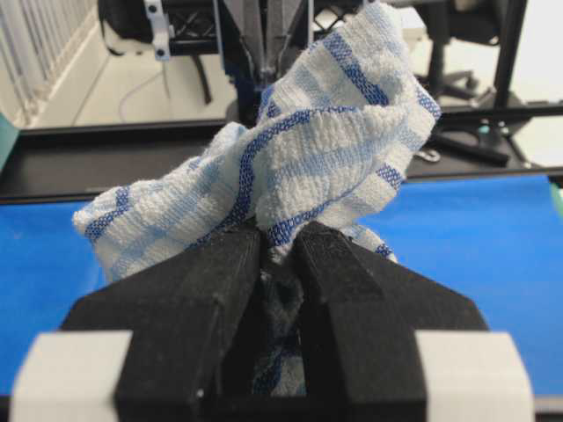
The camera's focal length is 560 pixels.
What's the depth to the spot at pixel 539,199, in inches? Maybe 25.4 inches.
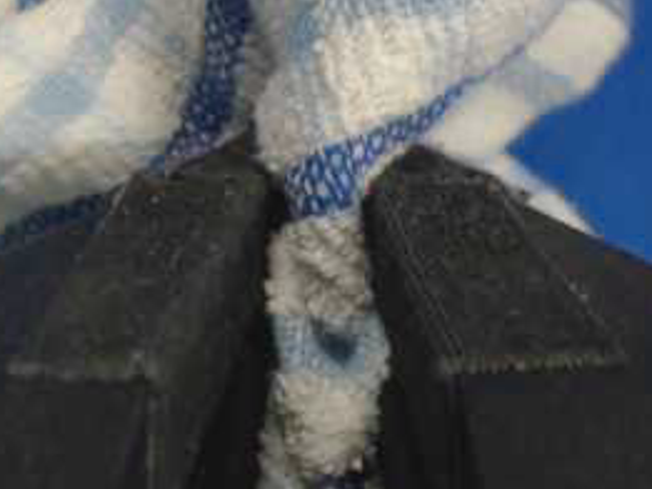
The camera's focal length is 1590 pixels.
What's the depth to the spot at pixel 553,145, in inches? Maybe 7.4 inches.
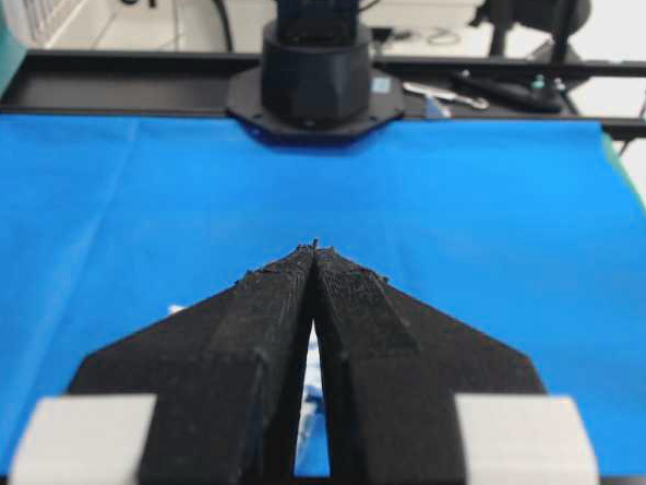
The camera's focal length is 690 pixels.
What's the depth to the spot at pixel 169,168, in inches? Maybe 27.6 inches.
